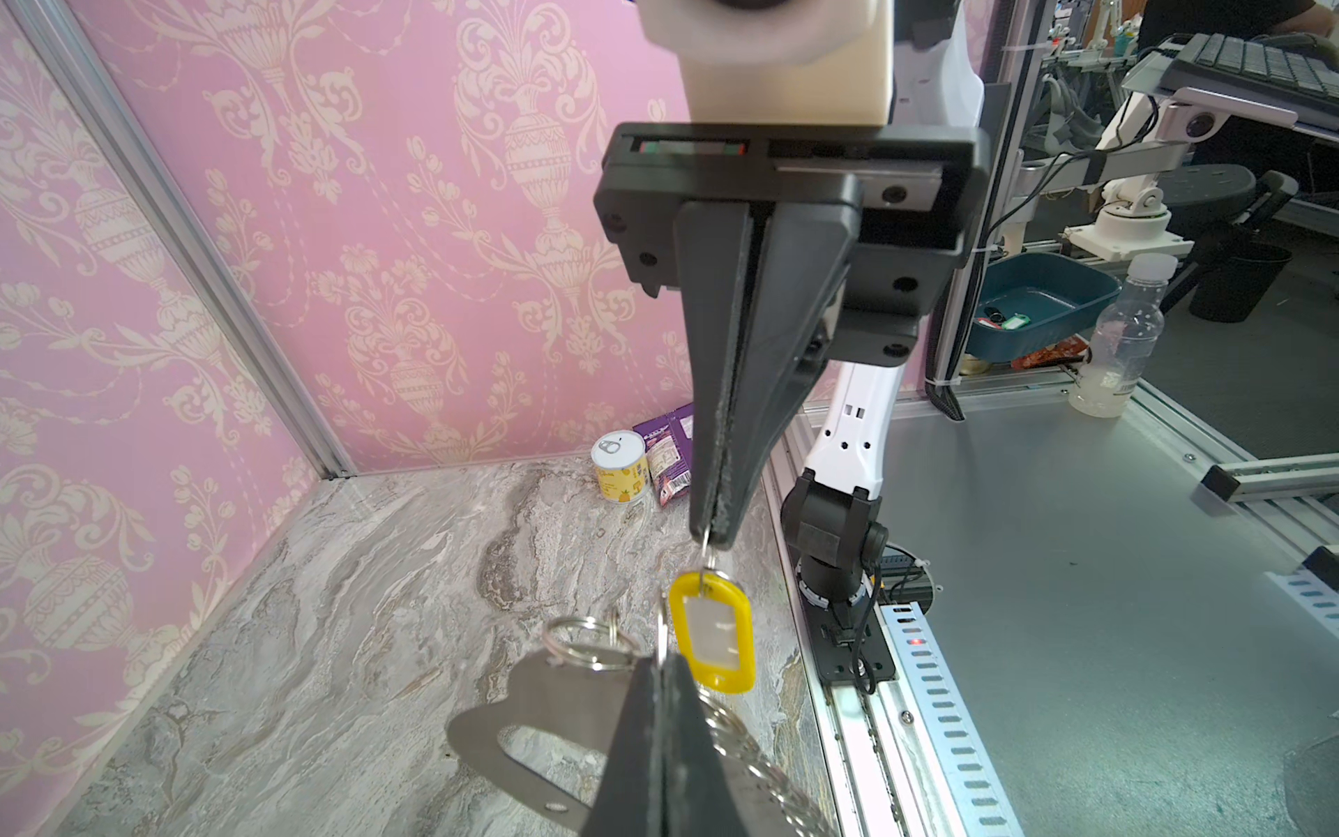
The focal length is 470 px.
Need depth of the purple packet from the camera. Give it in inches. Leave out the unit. 28.0
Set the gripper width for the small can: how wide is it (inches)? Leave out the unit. 2.8
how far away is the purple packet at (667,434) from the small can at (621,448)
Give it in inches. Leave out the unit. 3.5
